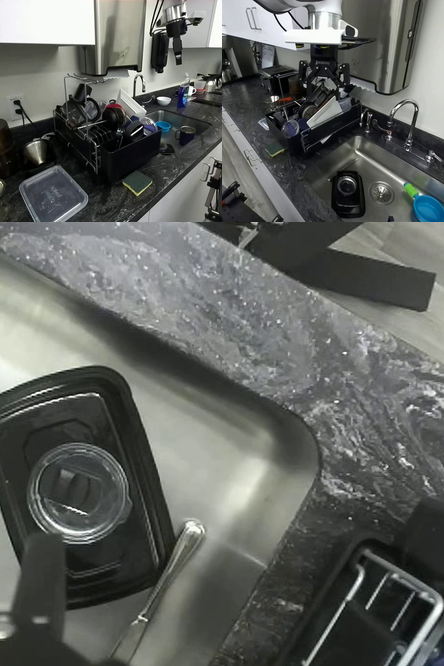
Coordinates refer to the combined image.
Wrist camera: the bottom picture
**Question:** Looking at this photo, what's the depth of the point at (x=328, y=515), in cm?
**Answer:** 56.4 centimeters

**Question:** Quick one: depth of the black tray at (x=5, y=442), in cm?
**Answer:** 61.7 centimeters

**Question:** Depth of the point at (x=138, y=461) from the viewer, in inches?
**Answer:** 25.3 inches

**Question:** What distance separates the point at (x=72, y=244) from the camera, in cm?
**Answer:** 51.4 centimeters

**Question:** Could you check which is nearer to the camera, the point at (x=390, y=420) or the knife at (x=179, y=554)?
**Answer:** The point at (x=390, y=420)

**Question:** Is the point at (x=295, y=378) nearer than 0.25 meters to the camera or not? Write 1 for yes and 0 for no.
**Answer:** 0

